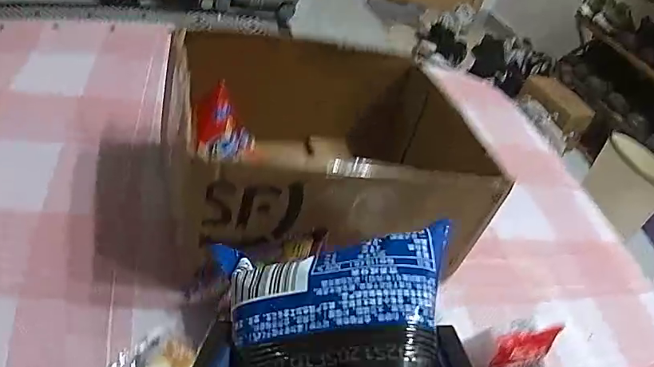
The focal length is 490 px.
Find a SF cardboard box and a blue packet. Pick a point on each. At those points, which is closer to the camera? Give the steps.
SF cardboard box: pixel (362, 171), depth: about 30.4 cm
Blue packet: pixel (330, 333), depth: about 11.4 cm
Depths: 11.4 < 30.4
Closer to the camera: blue packet
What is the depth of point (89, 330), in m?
0.289
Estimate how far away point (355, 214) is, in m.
0.327
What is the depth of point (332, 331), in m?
0.114
